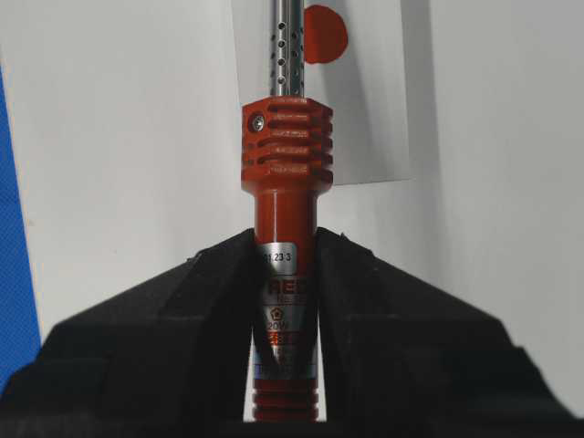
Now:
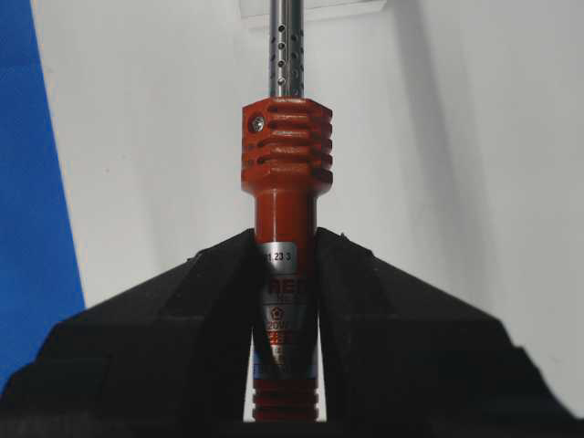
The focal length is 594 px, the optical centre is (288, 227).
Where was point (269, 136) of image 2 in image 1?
moved
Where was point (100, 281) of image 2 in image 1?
out of view
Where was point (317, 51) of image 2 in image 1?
[330, 215]
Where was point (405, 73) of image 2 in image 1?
[427, 244]
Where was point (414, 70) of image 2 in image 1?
[437, 242]
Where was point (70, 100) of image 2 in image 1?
[54, 253]
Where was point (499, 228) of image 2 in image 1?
hidden
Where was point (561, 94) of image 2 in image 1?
out of view
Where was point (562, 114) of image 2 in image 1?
out of view
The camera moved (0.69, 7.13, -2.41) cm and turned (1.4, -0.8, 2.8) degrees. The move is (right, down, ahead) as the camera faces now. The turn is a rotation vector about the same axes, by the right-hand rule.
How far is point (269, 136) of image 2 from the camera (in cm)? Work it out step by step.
In image 1: it moved, so can't triangulate
Estimated depth ≈ 14.9 cm
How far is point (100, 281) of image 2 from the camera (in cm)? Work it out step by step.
In image 1: out of view, so can't triangulate
Estimated depth ≈ 25.0 cm
